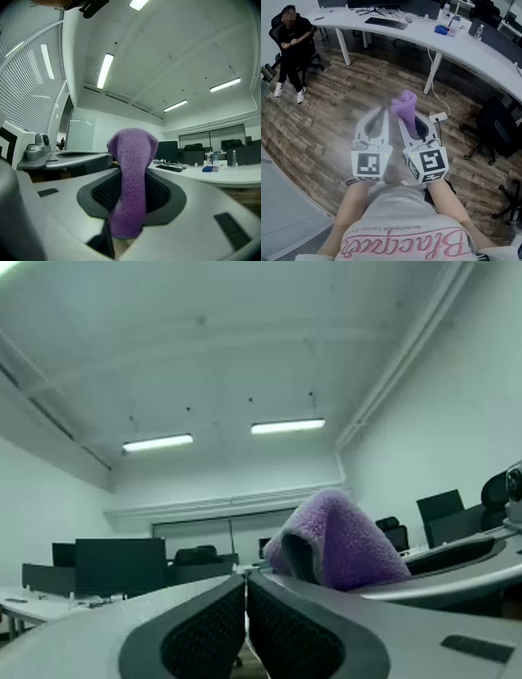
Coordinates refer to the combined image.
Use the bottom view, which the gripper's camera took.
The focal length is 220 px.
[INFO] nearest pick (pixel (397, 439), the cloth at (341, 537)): cloth at (341, 537)
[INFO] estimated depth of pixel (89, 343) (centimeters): 207.6
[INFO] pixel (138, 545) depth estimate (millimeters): 1285
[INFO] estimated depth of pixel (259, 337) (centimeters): 241.4
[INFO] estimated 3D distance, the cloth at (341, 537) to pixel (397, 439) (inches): 144.6
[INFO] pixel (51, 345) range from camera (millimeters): 1874
